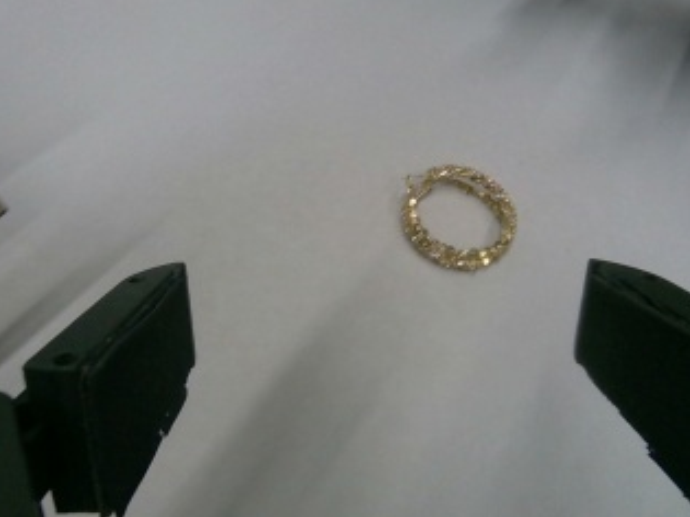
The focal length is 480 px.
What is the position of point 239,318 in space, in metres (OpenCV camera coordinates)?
(-0.035, 0.020, 0.159)

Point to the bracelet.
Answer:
[458, 217]

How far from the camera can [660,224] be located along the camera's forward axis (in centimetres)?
20.1

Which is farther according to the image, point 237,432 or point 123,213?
point 123,213

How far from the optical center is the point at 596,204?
8.00 inches

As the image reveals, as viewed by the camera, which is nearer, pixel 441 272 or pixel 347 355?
pixel 347 355

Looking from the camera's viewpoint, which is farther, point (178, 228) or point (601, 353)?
point (178, 228)

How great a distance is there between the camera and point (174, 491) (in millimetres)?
130

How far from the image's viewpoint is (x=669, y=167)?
0.220 metres

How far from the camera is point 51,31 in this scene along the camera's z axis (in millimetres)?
226

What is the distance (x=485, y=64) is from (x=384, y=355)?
0.171 metres

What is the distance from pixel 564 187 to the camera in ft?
0.679

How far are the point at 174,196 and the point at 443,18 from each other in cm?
18.4

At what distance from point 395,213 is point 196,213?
7.7cm

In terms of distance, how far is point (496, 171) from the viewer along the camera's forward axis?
20.8 cm

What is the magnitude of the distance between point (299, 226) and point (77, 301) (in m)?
0.080

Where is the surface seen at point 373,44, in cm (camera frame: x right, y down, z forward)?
(1.5, -11.1, 24.6)

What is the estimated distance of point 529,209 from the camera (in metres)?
0.198
